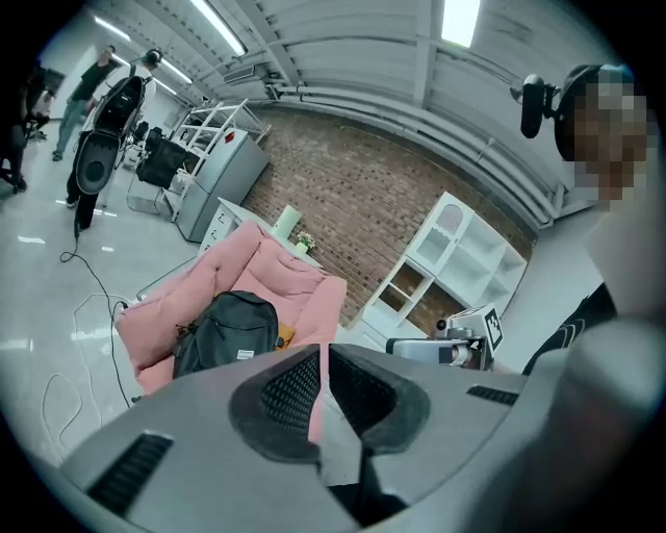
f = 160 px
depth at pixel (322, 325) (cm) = 65.1
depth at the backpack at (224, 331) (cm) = 42.0
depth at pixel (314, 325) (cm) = 66.0
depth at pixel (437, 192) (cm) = 133.8
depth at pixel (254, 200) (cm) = 192.8
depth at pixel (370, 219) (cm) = 151.7
